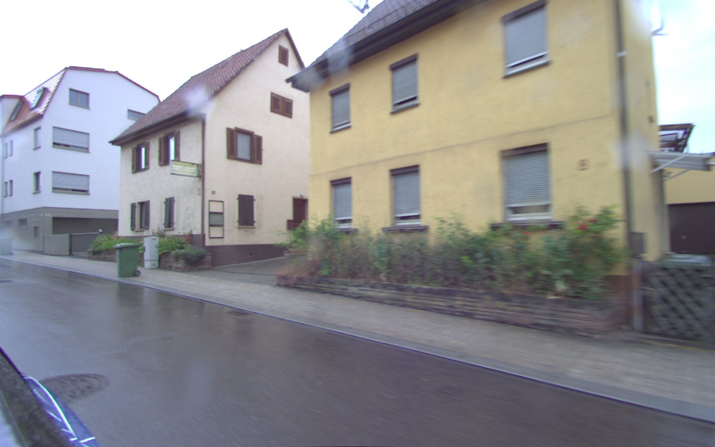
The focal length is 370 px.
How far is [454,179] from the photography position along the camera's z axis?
7405 millimetres

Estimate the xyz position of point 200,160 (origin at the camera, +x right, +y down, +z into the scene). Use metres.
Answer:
(-5.67, -2.26, 13.95)

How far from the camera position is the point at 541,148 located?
6.32 metres

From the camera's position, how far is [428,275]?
7.12 meters

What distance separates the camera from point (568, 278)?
5521 mm

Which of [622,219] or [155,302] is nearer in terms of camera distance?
[622,219]

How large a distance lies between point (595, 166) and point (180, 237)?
1388 cm

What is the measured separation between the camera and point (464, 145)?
7237 millimetres

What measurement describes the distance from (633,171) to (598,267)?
1.45 metres

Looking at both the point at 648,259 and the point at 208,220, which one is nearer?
the point at 648,259

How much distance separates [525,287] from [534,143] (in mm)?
2387

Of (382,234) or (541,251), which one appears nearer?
(541,251)

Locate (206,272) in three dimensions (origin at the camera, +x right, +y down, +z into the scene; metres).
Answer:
(-5.08, 1.71, 12.93)

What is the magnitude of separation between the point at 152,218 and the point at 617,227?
16733mm

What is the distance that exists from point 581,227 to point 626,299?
1196 mm

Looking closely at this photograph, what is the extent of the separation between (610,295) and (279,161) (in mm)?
14102

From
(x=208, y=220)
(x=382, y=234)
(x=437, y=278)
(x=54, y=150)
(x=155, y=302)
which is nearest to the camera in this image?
(x=437, y=278)

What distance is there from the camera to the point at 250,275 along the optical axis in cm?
1151

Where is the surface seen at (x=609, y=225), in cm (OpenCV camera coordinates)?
(334, 4, 482)

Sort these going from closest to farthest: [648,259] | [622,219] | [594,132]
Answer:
[622,219] < [648,259] < [594,132]

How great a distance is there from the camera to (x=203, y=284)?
414 inches

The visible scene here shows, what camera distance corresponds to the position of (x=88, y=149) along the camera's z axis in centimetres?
2578

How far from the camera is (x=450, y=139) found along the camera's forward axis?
24.6 feet
